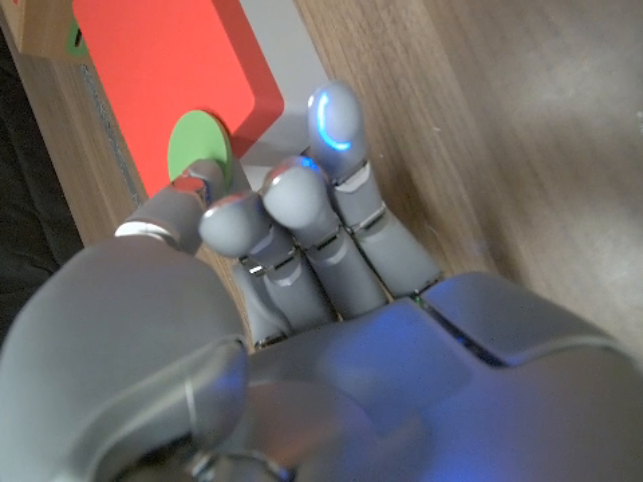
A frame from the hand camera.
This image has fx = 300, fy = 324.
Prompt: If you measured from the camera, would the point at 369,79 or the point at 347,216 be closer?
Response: point at 347,216

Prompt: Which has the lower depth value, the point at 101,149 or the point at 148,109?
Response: point at 148,109

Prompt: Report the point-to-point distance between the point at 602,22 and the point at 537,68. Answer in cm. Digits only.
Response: 2.1

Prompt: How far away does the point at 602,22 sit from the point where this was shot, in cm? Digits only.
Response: 13.1

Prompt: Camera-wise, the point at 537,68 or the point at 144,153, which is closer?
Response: point at 537,68

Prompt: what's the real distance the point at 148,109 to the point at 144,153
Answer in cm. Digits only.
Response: 2.7

